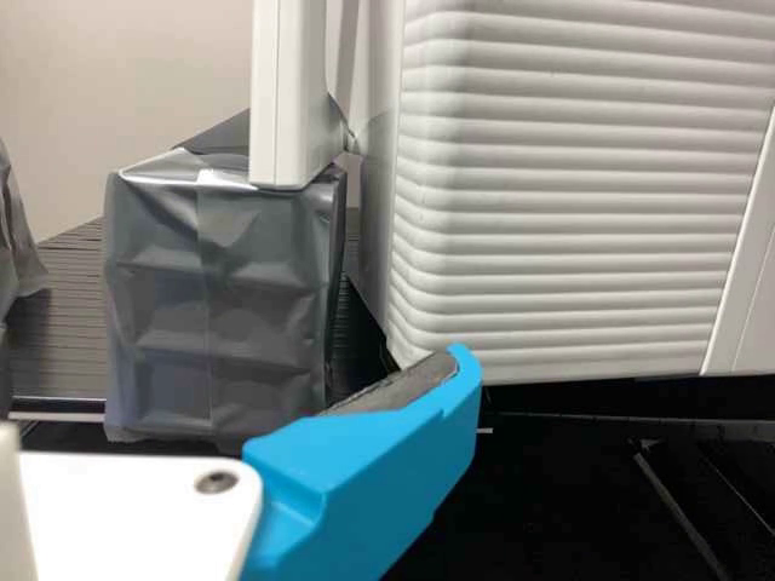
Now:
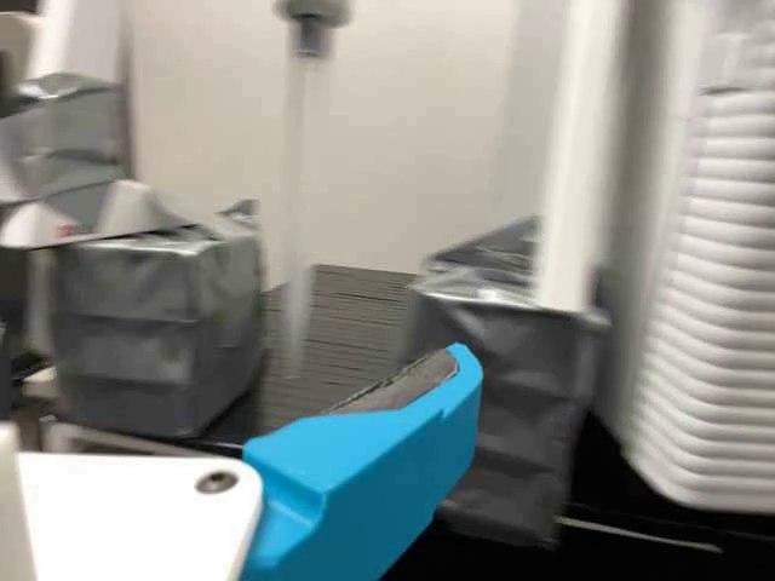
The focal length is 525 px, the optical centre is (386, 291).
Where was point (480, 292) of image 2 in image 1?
[195, 174]
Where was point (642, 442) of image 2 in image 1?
[392, 327]
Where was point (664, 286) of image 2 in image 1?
[397, 156]
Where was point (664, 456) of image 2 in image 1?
[406, 339]
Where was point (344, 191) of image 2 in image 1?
[165, 115]
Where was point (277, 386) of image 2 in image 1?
[43, 328]
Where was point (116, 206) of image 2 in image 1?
out of view
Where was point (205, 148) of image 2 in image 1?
out of view
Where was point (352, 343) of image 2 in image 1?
hidden
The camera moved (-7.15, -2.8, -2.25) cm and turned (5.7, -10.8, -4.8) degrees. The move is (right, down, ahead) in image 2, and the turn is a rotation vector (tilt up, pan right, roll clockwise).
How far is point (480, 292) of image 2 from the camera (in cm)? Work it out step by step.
Same point in image 1: (195, 174)
Lens distortion: small
Corrected for the turn = (195, 174) rotated by (-5.7, 10.8, 4.8) degrees = (311, 221)
Parallax in x = 311 − 480 = -169 px
Pixels from centre = 311 − 386 = -75 px
Depth = (focal length × move right − pixels from centre × move ahead) / parallax = (525 × (-7.15) − (-75) × (-2.25)) / (-169) = (-3753.75 − 168.75) / (-169) = -3922.5 / (-169) = 23.2 cm
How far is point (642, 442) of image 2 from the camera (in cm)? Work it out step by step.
Same point in image 1: (392, 327)
Lens distortion: small
Corrected for the turn = (392, 327) rotated by (-5.7, 10.8, 4.8) degrees = (488, 386)
Parallax in x = 488 − 642 = -154 px
Pixels from centre = 488 − 386 = 102 px
Depth = (focal length × move right − pixels from centre × move ahead) / parallax = (525 × (-7.15) − 102 × (-2.25)) / (-154) = (-3753.75 − (-229.5)) / (-154) = -3524.25 / (-154) = 22.9 cm
